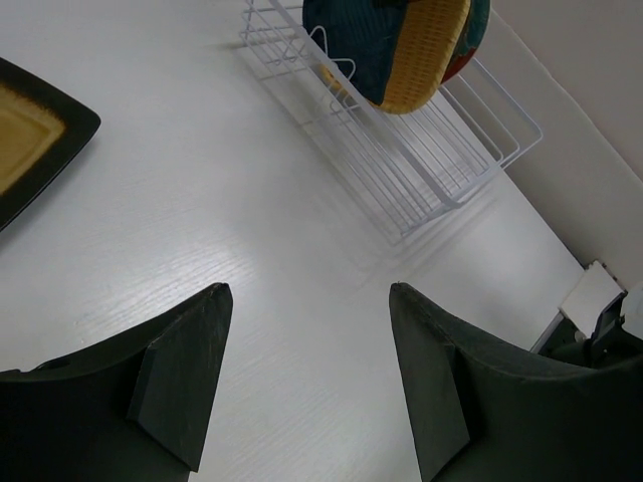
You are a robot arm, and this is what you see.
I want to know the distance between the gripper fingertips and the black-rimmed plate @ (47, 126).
364 millimeters
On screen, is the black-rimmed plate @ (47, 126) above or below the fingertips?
above
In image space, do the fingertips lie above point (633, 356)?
yes
